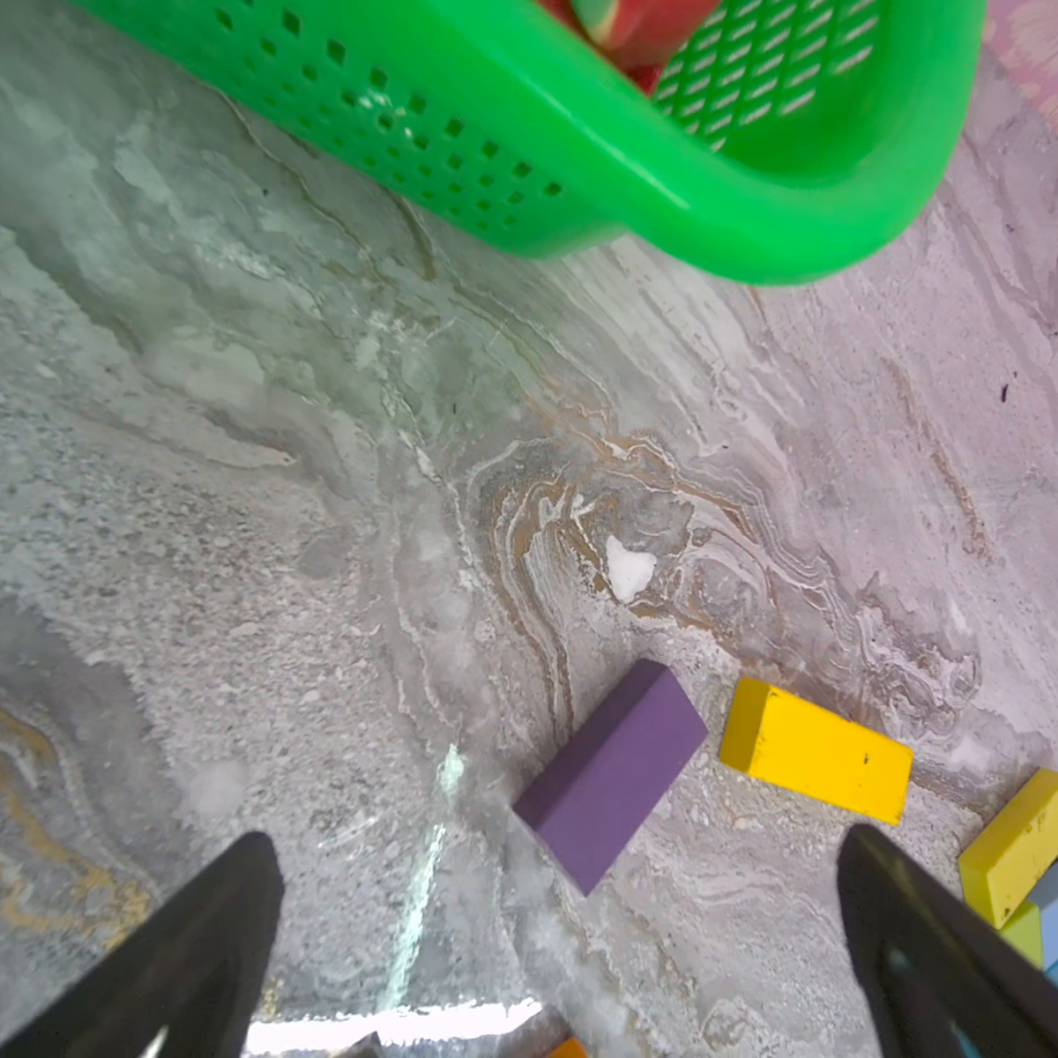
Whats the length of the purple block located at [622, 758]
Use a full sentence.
In the real world, the longest dimension of the purple block located at [622, 758] is about 59 mm.
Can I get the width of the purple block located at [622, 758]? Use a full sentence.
To fit around the purple block located at [622, 758], the fingers should spread 32 mm.
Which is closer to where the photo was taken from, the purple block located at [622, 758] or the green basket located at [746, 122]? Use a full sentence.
Checking the purple block located at [622, 758] against the green basket located at [746, 122], the one with less depth is the green basket.
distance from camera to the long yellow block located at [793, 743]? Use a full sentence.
In this image, the depth of the long yellow block located at [793, 743] is roughly 211 mm.
